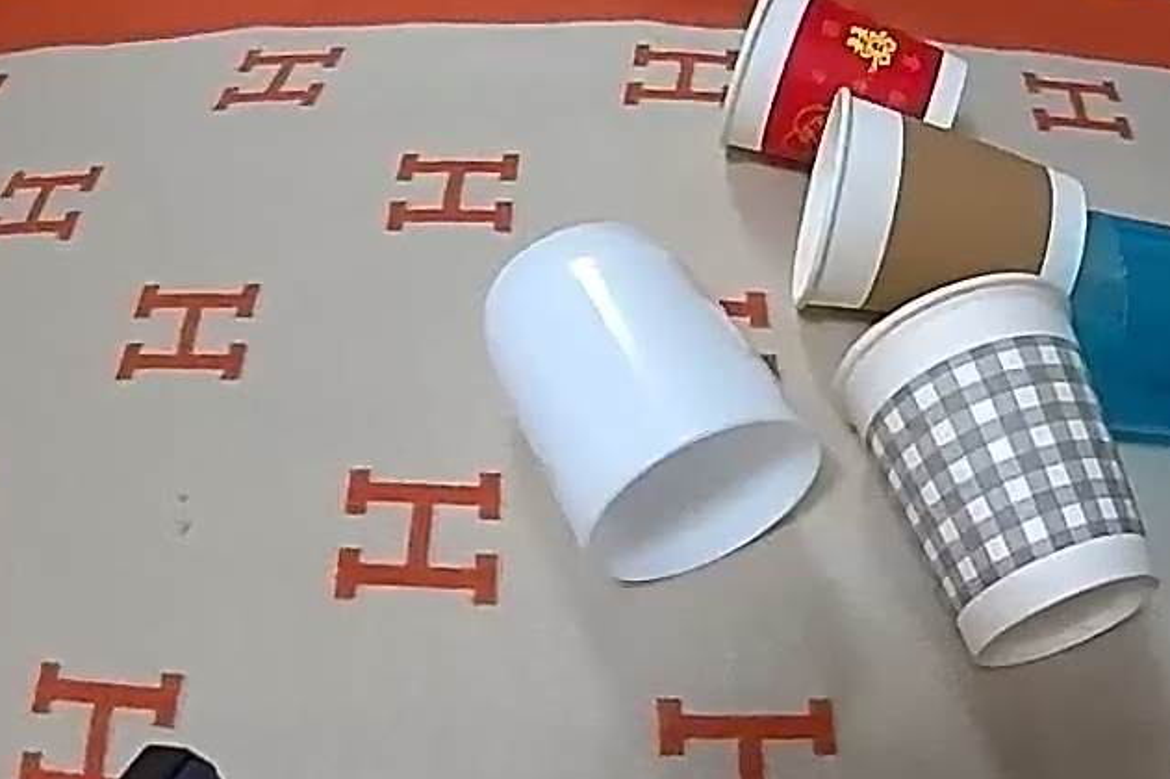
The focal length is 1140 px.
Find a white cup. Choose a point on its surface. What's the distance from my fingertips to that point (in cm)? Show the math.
Where the fingertips would meet: pixel (685, 738), depth ~ 13.1 cm
White cup: pixel (649, 399), depth ~ 27.6 cm
Ahead = object depth - fingertip depth = 27.6 - 13.1 = 14.5 cm
Right of the fingertips ~ -0.9 cm
Down from the fingertips ~ -4.5 cm
Total distance = sqrt(ahead**2 + right**2 + down**2) = sqrt(14.5**2 + (-0.9)**2 + (-4.5)**2) = 15.2 cm
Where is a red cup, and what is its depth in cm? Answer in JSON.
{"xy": [844, 75], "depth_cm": 37.4}
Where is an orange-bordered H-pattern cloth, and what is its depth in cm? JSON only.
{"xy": [251, 353], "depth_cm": 35.1}
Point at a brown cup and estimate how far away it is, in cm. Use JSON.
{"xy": [937, 232], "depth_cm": 33.1}
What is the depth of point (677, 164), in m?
0.418
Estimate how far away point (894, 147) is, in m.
0.331
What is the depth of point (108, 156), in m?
0.412
